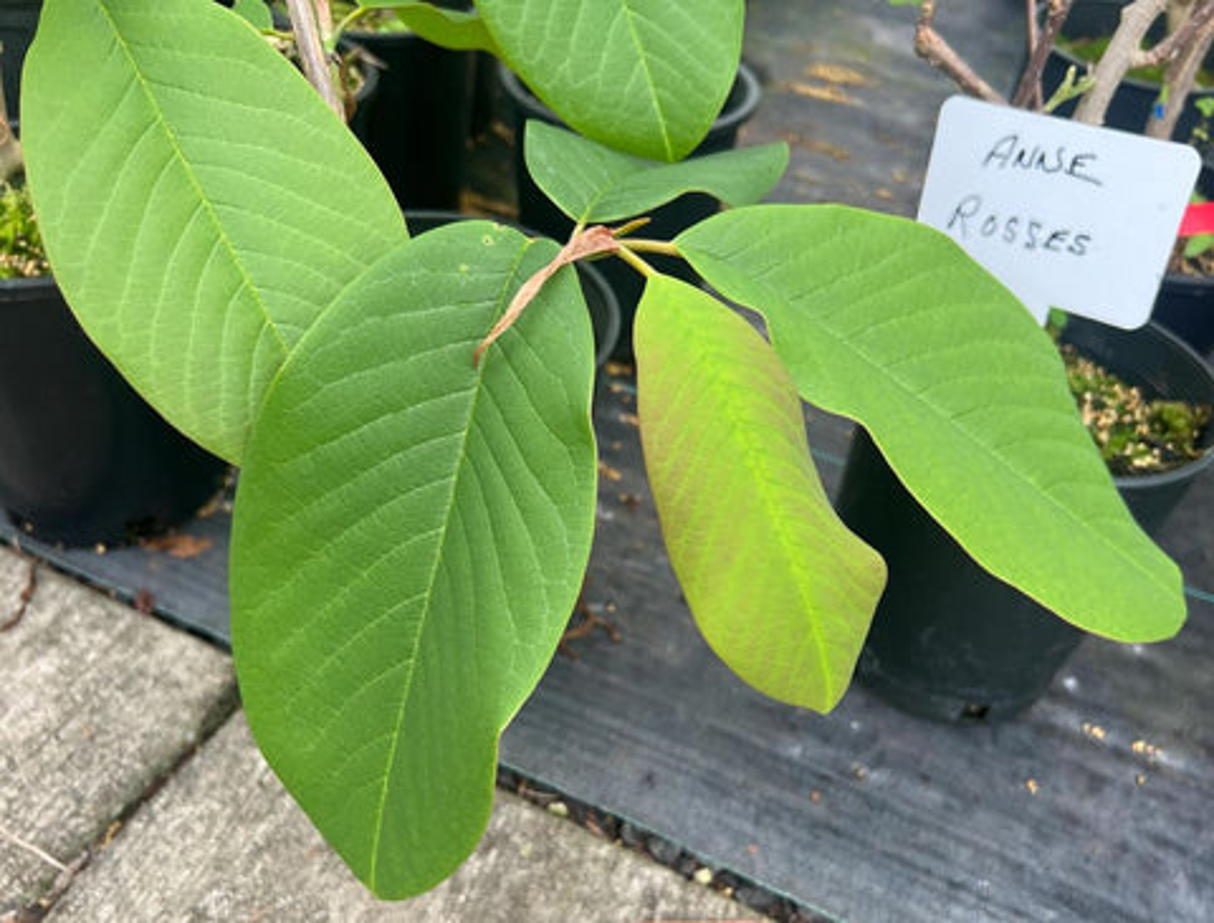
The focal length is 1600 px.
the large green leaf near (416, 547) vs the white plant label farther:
the white plant label
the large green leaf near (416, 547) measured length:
18 centimetres
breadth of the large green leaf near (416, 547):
9 centimetres
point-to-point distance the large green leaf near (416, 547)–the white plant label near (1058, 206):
28 centimetres
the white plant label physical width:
9 centimetres
